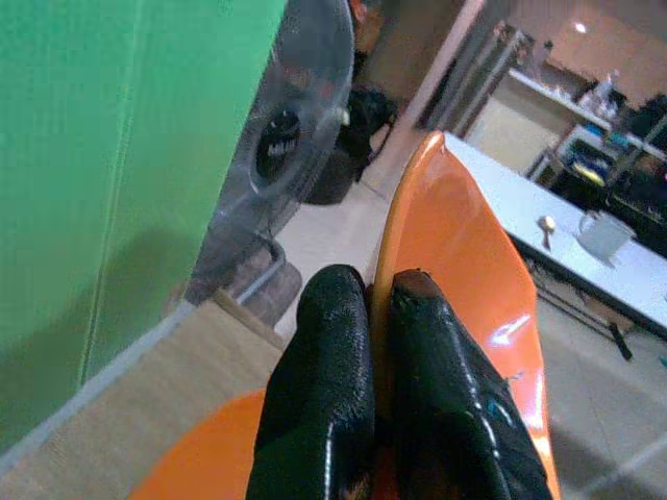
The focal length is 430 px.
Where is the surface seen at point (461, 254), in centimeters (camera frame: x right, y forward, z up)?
(4.6, 15.7, -0.1)

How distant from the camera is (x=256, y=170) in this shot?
0.579 metres

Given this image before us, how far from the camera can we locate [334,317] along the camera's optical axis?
71mm

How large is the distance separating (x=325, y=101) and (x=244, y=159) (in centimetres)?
18.0

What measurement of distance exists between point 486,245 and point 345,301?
0.351ft

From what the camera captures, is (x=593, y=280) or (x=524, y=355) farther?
(x=593, y=280)

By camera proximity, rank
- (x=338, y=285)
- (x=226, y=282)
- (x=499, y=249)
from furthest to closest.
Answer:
(x=226, y=282)
(x=499, y=249)
(x=338, y=285)

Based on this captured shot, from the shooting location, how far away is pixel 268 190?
63.1cm

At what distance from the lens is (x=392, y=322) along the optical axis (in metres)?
0.079

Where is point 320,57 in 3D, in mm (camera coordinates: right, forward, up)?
(-21, 580, 268)

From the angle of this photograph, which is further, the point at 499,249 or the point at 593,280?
the point at 593,280

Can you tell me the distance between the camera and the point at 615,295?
77.8cm

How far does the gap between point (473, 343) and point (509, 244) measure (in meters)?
0.114

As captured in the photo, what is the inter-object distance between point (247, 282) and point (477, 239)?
2.213 ft

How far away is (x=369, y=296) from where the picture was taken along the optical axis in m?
0.085

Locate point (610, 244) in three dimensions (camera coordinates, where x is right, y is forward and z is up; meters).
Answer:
(0.624, 0.961, 0.021)

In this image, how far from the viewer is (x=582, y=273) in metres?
0.791

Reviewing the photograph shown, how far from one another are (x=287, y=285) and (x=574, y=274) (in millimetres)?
543

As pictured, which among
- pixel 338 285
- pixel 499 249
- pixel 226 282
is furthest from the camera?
pixel 226 282

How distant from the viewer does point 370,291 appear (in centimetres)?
8.6

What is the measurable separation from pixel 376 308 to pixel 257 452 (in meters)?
0.033

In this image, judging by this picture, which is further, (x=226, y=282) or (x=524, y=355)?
(x=226, y=282)

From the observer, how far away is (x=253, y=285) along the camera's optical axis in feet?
2.528
